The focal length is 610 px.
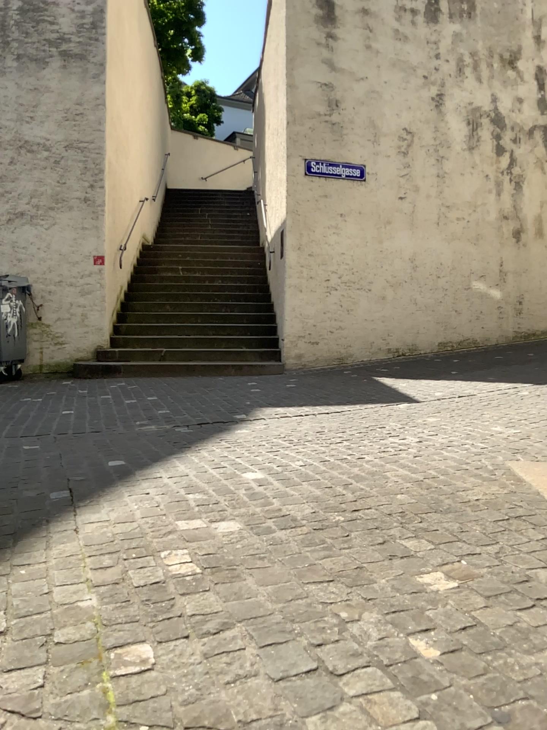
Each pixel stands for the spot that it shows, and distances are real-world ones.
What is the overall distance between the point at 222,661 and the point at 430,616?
1.76 feet

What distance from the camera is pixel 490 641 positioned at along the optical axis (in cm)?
140

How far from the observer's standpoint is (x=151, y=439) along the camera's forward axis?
3818 mm

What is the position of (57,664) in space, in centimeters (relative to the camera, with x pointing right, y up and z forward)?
(-47, -65, 130)

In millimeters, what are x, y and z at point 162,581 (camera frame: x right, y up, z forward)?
(-313, -609, 1685)

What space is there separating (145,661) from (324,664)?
15.3 inches

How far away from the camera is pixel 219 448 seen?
137 inches

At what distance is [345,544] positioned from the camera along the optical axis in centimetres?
195

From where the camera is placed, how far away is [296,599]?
1589mm

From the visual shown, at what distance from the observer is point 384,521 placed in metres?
2.16

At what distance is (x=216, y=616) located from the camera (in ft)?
4.93

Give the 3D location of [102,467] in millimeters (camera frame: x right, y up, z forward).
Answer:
(-853, -519, 3000)

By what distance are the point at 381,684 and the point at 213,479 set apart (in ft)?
5.20

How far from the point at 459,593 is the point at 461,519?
59cm

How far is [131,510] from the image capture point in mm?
2268

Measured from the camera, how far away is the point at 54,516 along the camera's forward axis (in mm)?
2195
